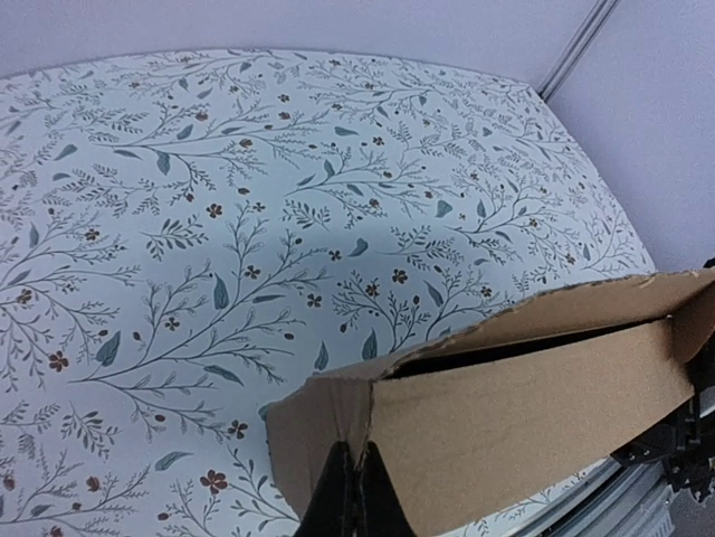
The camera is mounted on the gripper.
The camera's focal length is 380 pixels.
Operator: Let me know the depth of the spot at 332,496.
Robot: 6.7 centimeters
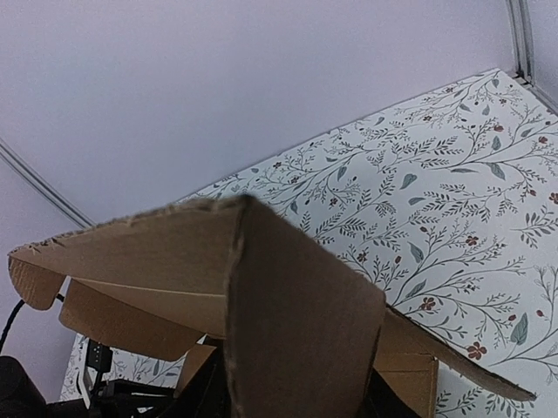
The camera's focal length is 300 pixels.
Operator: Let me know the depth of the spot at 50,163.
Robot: 64.4 centimeters
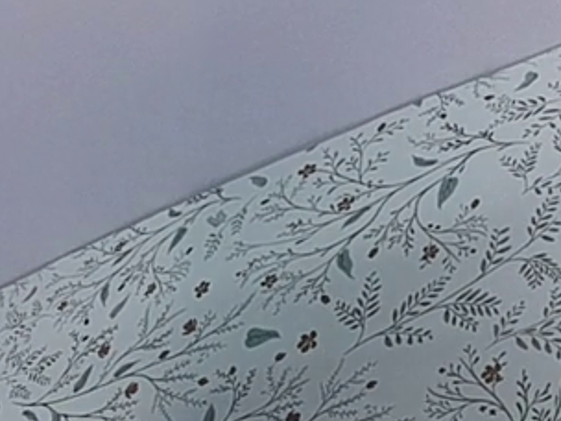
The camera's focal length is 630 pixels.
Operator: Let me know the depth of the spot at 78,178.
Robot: 66.6 centimeters
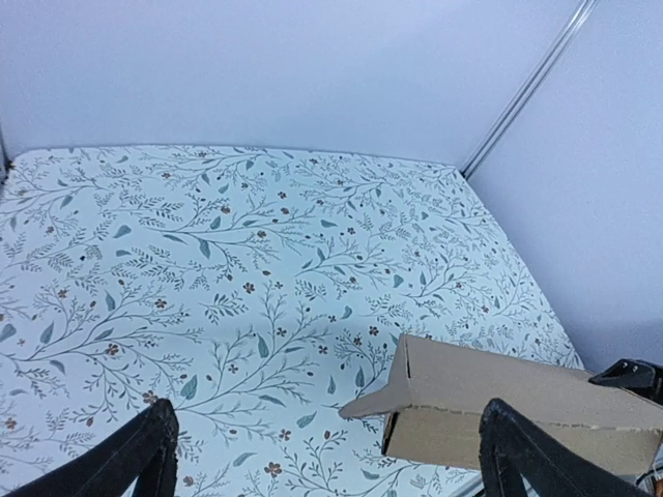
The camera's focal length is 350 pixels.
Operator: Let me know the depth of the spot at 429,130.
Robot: 85.3 centimeters
